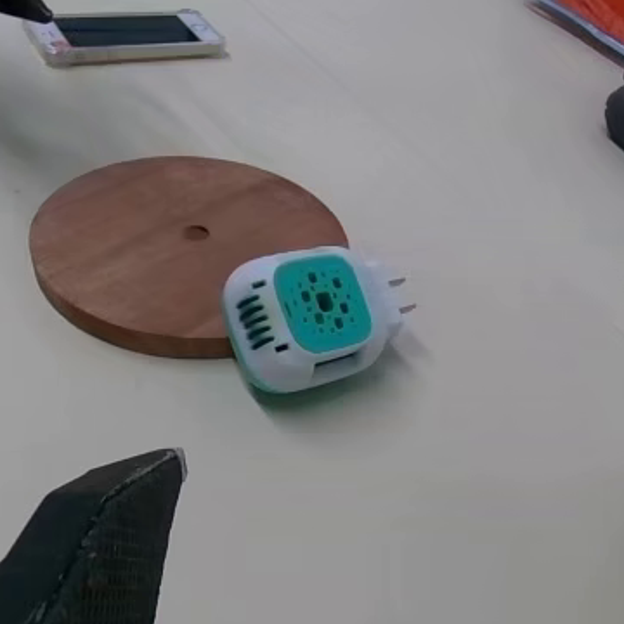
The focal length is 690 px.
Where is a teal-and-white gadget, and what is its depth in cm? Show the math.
Location: (312, 314)
Endpoints: (229, 336), (396, 295)
Size in pixels = sqrt((396 - 229)^2 + (336 - 295)^2) = 172 px
Real size: about 6.7 cm
Distance from the camera = focal length * real size / size in pixels = 690 * 6.7 / 172 = 26.9 cm
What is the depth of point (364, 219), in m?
0.364
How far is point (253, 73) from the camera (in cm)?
45.5
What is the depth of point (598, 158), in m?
0.469
